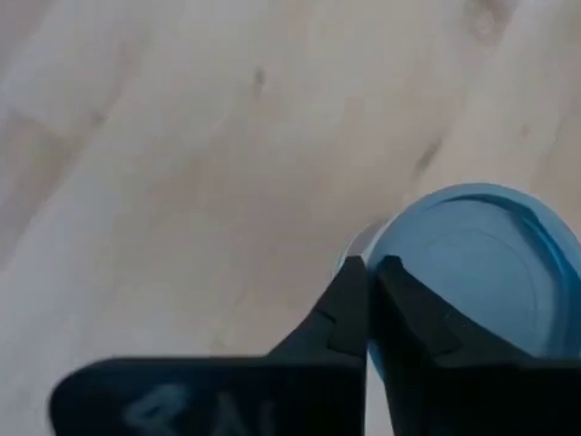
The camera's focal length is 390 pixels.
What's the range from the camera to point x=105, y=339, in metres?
0.170 m
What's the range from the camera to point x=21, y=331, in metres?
0.169 m
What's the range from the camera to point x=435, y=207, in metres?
0.109 m
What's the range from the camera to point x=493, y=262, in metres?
0.109 m
